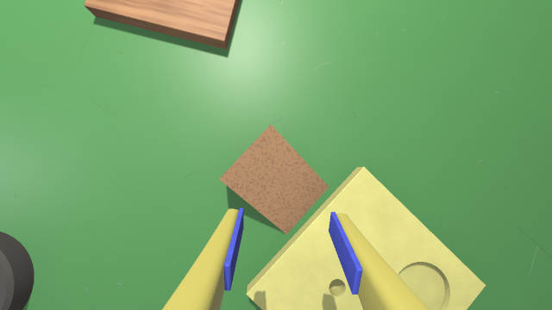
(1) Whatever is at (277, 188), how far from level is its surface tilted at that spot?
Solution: 24°
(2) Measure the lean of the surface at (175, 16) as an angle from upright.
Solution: 90°
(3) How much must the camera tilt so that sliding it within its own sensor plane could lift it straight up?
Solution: 84°
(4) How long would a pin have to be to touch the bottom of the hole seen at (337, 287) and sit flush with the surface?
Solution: 14 mm
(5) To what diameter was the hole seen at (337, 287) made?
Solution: 15 mm
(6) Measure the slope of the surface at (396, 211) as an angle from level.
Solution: 0°
